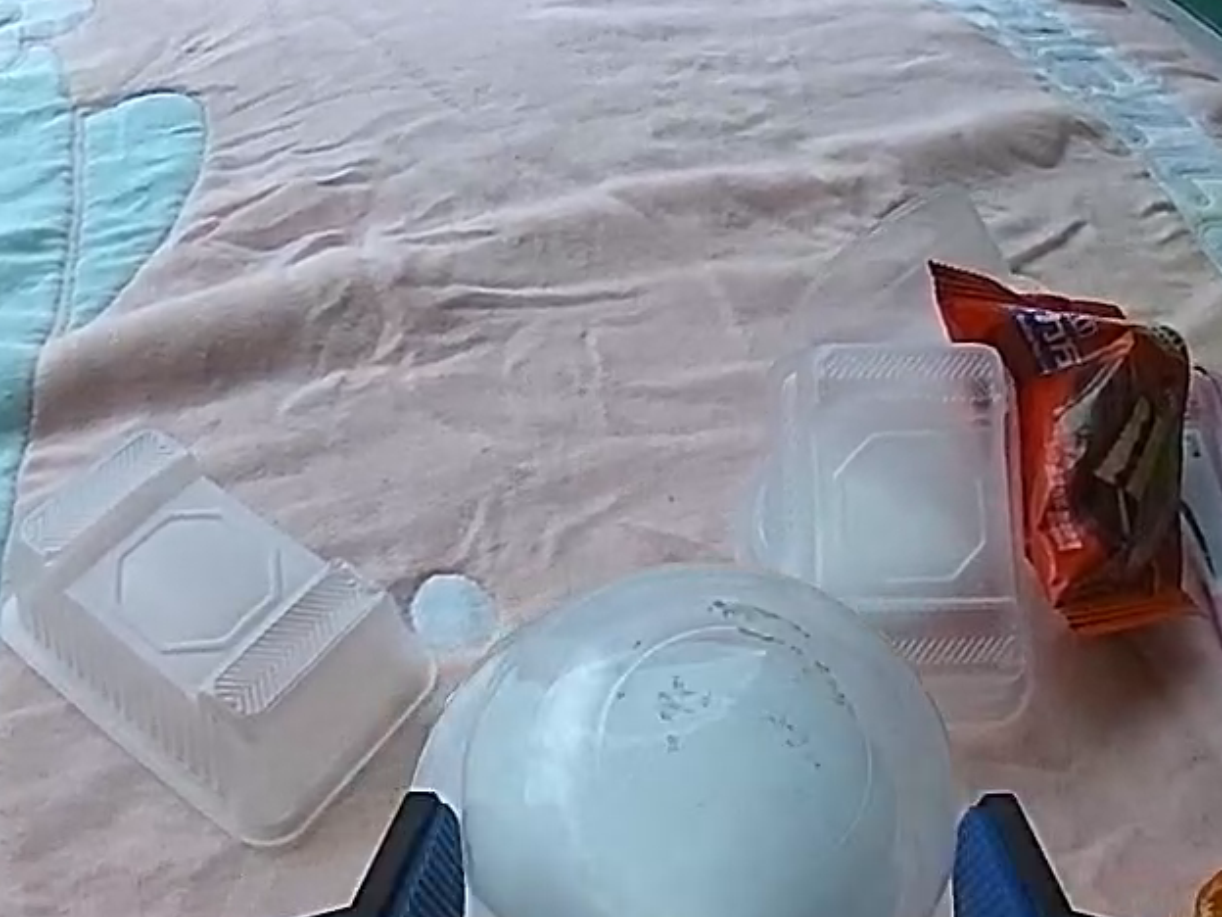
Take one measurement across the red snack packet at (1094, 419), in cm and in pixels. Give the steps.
Real span ~ 8.3 cm
Endpoints: (1051, 297), (1165, 618)
Span in the image = sqrt((1165 - 1051)**2 + (618 - 297)**2) = 341 px
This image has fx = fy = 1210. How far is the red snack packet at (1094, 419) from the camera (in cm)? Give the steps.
Depth = focal length * real span / span in the image = 1210 * 8.3 / 341 = 29.5 cm
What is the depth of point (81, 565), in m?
0.215
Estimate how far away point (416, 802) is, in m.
0.119
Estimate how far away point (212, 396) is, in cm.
28.2
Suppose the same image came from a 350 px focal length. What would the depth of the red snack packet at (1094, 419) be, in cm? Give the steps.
Depth = focal length * real span / span in the image = 350 * 8.3 / 341 = 8.5 cm
